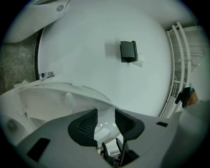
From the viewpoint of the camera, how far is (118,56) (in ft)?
1.327

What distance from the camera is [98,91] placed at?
0.453m

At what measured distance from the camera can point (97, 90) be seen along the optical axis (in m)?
0.449

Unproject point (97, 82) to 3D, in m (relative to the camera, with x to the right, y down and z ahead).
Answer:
(-0.067, -0.015, 0.433)

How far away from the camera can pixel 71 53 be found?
1.097ft

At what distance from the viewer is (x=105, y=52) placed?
15.01 inches

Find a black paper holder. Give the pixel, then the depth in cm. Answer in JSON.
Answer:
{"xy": [128, 51], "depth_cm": 31.5}

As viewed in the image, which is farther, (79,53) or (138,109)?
(138,109)

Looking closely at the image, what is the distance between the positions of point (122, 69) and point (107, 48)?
234mm

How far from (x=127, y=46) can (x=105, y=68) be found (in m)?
0.253

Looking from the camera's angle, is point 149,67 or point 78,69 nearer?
point 78,69

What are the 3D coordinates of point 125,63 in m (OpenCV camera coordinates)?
(0.186, -0.196, 0.431)

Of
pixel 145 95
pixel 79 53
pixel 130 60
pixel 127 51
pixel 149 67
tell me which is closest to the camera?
pixel 127 51

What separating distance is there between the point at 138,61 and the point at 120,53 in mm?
180

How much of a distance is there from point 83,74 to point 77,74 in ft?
0.192

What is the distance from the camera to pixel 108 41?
35.7 cm

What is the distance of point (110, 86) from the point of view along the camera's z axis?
18.19 inches

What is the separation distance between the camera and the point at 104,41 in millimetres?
353
